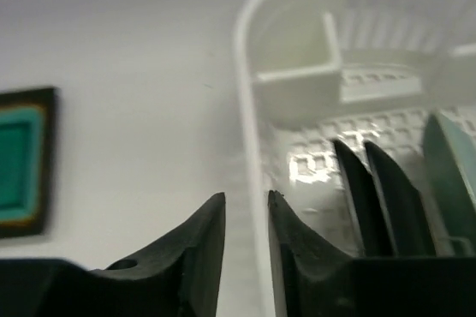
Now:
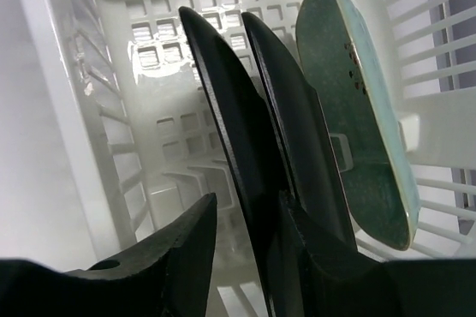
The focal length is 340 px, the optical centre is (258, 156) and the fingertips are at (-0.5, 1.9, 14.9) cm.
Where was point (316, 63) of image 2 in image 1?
[439, 176]
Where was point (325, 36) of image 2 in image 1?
[444, 154]
